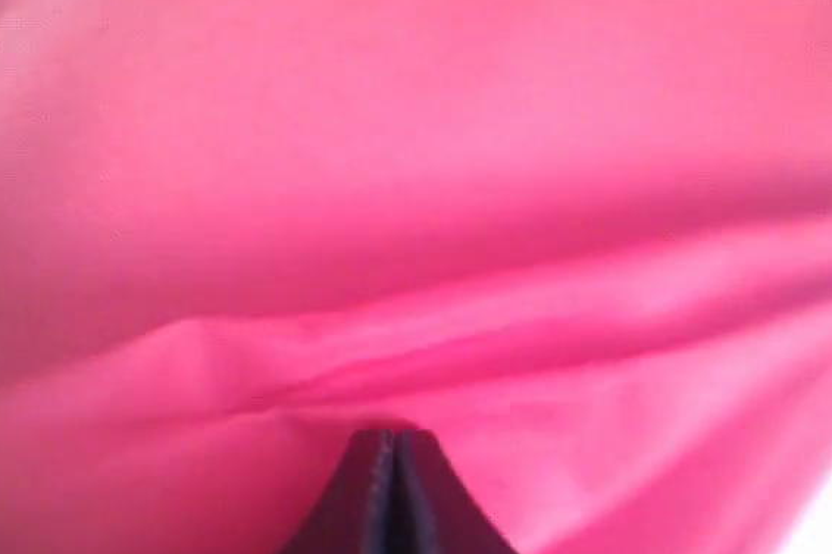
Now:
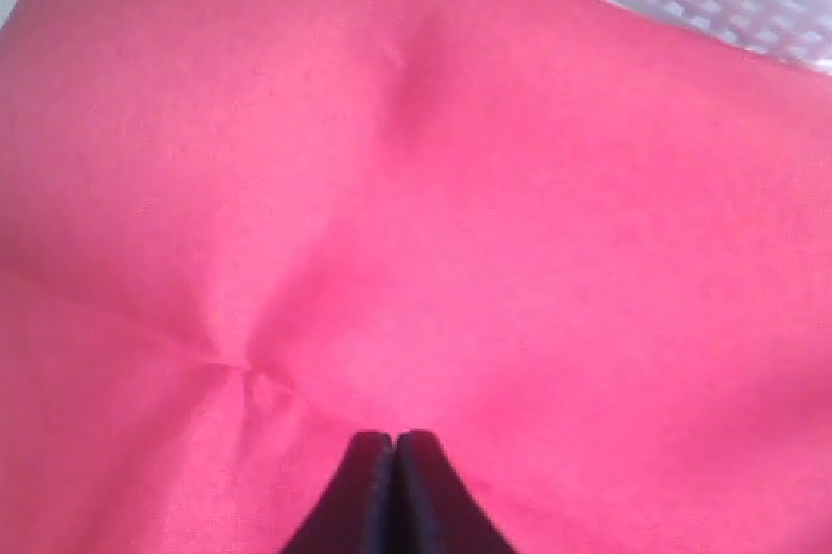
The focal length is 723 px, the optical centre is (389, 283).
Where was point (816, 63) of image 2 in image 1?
out of view
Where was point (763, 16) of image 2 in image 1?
out of view
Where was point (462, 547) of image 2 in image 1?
on the gripper
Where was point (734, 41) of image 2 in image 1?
out of view
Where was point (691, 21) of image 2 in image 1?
out of view
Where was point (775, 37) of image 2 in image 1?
out of view
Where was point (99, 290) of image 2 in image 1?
out of view
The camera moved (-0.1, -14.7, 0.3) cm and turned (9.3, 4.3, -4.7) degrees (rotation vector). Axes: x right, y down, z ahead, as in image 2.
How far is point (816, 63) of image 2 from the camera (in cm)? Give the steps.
In image 1: out of view, so can't triangulate
Depth ≈ 20.4 cm
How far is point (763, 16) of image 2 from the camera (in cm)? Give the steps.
In image 1: out of view, so can't triangulate
Depth ≈ 19.9 cm
